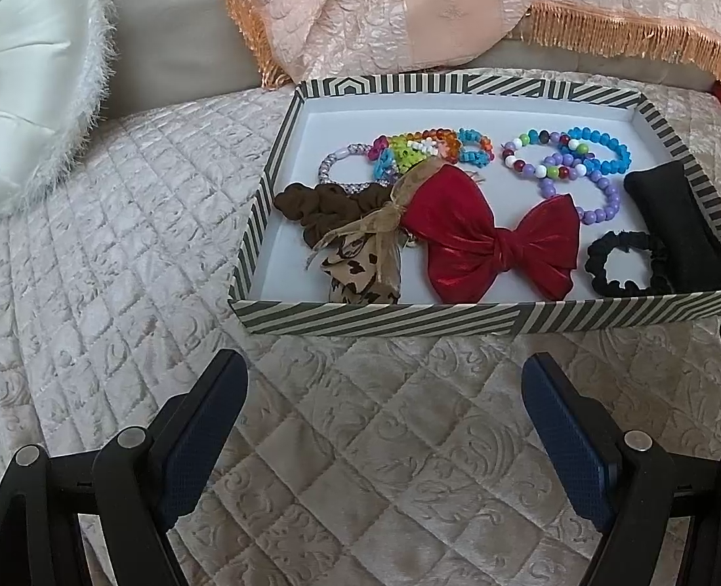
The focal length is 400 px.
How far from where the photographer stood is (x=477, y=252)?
221 mm

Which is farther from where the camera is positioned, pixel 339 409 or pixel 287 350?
pixel 287 350

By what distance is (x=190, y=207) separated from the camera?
303 millimetres

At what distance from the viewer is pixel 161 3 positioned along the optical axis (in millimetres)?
345

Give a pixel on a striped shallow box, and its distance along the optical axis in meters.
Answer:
(494, 321), 0.197 meters

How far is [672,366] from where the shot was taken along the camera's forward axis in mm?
186

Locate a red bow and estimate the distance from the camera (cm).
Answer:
(488,241), 22.1 cm

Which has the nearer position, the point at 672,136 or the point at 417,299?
the point at 417,299

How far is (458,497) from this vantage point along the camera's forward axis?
0.17 meters

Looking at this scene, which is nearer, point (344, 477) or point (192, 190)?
point (344, 477)

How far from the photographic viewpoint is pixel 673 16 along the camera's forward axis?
276 millimetres

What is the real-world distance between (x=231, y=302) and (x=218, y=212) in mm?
123

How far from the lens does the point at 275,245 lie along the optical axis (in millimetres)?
262

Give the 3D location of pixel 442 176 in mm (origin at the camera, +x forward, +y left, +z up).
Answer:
(222, -47, 66)

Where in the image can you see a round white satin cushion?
(2, 84)

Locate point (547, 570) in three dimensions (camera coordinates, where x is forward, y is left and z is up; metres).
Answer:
(0.140, -0.082, -0.131)

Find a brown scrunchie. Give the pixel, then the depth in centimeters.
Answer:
(317,212), 24.8 centimeters

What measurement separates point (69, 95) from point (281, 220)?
28.5 centimetres

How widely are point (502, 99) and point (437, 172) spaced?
159 mm

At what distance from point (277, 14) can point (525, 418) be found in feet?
1.34

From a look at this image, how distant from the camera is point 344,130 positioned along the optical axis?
1.070ft

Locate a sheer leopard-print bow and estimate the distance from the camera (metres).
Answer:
(363, 261), 0.210 metres

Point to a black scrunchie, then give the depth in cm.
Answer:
(626,262), 22.7 cm
